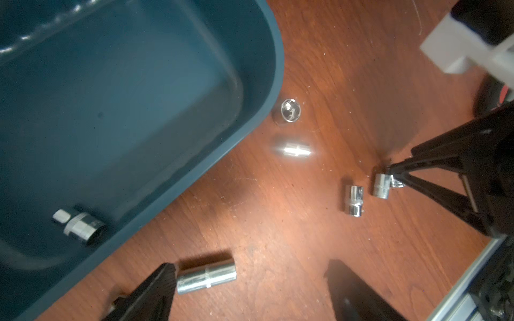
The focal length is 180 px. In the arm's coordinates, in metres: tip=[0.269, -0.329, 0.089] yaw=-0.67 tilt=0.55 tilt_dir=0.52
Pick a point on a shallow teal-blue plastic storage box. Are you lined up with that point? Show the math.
Shallow teal-blue plastic storage box: pixel (278, 61)
Where the gripper would land: (236, 224)
Error right in the picture ≈ 0.015 m
Error up in the picture ≈ 0.108 m
Picture right, in the arm's axes = (cos(yaw), sin(yaw)) = (cos(-0.67), sin(-0.67)) = (0.784, -0.621)
Picture up, in the arm's axes = (-sin(yaw), cos(yaw)) = (0.621, 0.784)
Move = error right × picture right + error up × picture up = 0.015 × (0.784, -0.621) + 0.108 × (0.621, 0.784) = (0.079, 0.075) m
New position = tip + move = (0.269, -0.329) + (0.079, 0.075) = (0.348, -0.254) m
Length of the move = √(0.079² + 0.075²) = 0.109 m
Lined up (within 0.02 m)? 0.109 ≥ 0.02, so no
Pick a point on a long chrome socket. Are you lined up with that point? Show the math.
Long chrome socket: pixel (206, 275)
Where the gripper would land: (236, 224)
Error right in the picture ≈ -0.027 m
Error up in the picture ≈ -0.033 m
Picture right, in the arm's axes = (cos(yaw), sin(yaw)) = (cos(-0.67), sin(-0.67)) = (0.784, -0.621)
Picture up, in the arm's axes = (-sin(yaw), cos(yaw)) = (0.621, 0.784)
Move = error right × picture right + error up × picture up = -0.027 × (0.784, -0.621) + (-0.033) × (0.621, 0.784) = (-0.042, -0.009) m
New position = tip + move = (0.269, -0.329) + (-0.042, -0.009) = (0.227, -0.338) m
Length of the move = √((-0.042)² + (-0.009)²) = 0.043 m
Lined up (within 0.02 m)? 0.043 ≥ 0.02, so no
